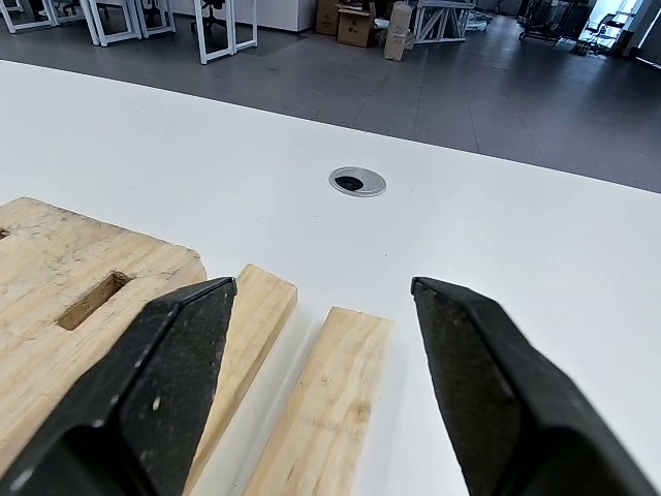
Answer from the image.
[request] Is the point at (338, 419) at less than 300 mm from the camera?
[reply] yes
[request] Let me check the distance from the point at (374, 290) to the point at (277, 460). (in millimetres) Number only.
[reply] 123
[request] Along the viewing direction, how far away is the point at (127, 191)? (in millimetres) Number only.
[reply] 272
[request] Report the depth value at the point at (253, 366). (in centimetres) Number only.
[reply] 15.2
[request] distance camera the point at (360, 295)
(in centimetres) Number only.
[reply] 21.2
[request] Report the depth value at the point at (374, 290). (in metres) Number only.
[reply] 0.216
